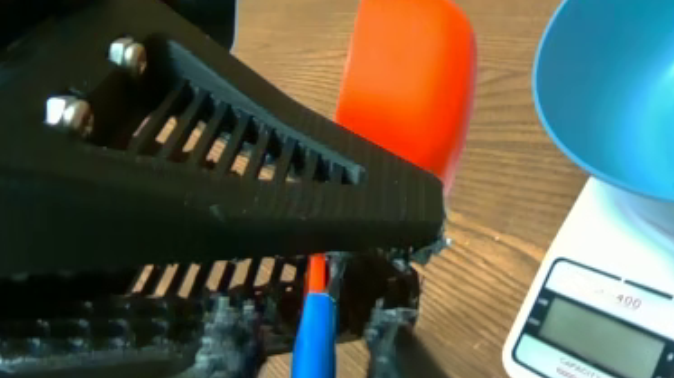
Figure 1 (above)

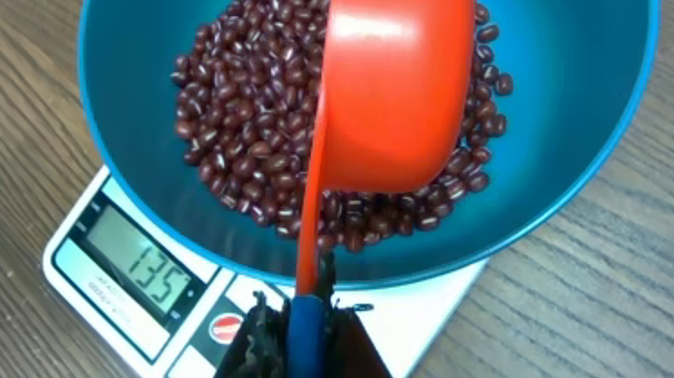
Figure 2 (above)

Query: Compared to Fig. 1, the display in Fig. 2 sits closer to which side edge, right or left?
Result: left
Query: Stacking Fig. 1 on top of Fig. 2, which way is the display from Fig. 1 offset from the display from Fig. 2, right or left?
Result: right
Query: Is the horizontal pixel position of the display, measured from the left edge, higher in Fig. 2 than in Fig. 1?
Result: no
